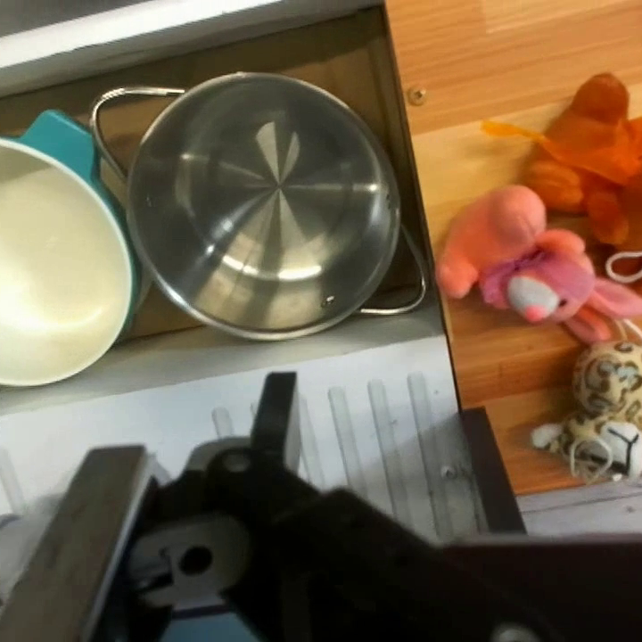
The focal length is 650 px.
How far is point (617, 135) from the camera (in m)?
0.235
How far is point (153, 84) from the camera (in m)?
0.340
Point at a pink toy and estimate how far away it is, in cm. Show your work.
Position in the image: (528, 264)
Edges: (459, 215), (594, 342)
Apparent span = sqrt((594 - 459)**2 + (342 - 215)**2) = 185 px
Actual span ~ 7.7 cm
Distance = focal length * actual span / apparent span = 650 * 7.7 / 185 = 27.1 cm
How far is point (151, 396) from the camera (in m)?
0.307
